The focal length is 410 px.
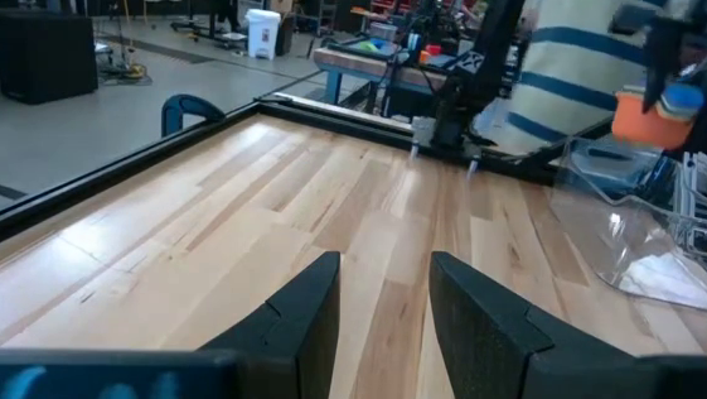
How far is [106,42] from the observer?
13.365ft

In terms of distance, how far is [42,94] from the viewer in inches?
115.21

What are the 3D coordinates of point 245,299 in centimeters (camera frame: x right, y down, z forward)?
(-9.1, 8.4, 34.2)

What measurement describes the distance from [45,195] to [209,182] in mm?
170

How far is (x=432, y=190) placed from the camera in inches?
24.42

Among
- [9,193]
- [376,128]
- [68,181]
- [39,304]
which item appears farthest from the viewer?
[9,193]

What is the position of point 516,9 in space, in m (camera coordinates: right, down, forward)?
(0.250, -0.292, 0.624)

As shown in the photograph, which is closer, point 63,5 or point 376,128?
point 376,128

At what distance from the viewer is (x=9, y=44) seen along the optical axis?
2743mm

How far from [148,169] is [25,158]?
7.620 feet

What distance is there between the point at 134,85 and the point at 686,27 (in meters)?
4.17

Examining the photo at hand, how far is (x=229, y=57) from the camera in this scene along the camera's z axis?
5041mm

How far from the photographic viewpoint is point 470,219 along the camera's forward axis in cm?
55.3

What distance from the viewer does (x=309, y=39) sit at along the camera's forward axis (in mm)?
5102

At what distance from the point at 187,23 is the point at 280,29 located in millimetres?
1319

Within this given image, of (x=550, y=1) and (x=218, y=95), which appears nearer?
(x=550, y=1)

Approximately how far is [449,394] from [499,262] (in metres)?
0.21

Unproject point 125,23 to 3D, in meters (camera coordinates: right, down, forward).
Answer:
(-2.849, -2.196, 5.050)

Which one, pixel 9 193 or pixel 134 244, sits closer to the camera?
pixel 134 244

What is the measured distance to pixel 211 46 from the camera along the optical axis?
523.7cm

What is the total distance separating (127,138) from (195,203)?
2.63 metres

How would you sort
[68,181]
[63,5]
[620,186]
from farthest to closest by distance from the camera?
[63,5] → [620,186] → [68,181]

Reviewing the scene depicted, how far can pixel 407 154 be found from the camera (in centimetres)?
74.6
